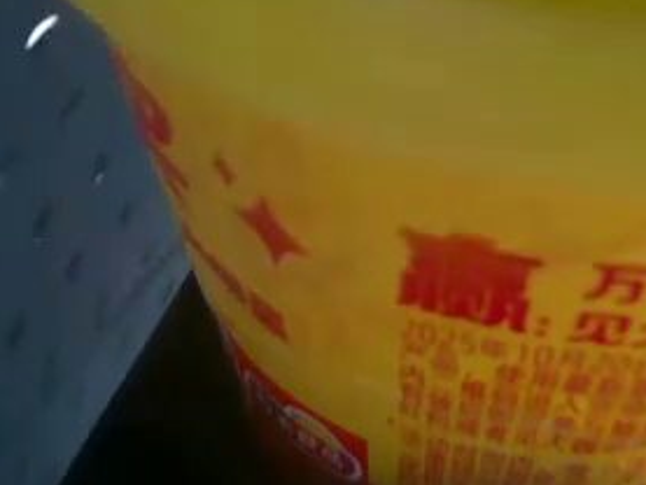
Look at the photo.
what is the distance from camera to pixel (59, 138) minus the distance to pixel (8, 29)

The camera's distance to pixel (59, 138) is greater than its distance to pixel (8, 29) by 2.8 cm.

